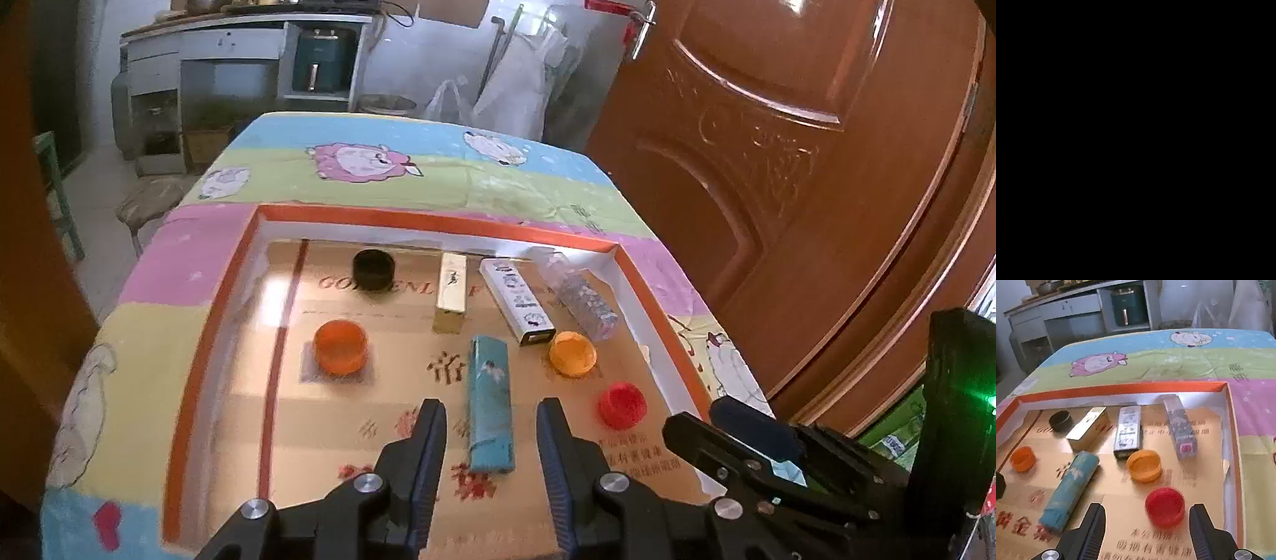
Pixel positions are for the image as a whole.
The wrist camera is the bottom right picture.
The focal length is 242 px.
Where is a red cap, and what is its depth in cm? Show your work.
Position in the image: (1165, 505)
Endpoints: (1161, 487), (1170, 530)
Size in pixels = √((1170 − 1161)² + (530 − 487)²) = 44 px
Actual size ≈ 3.4 cm
Distance = focal length × actual size ÷ size in pixels = 242 × 3.4 ÷ 44 = 18.7 cm
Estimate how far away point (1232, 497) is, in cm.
17.4
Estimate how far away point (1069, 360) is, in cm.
48.8
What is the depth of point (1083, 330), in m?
1.834
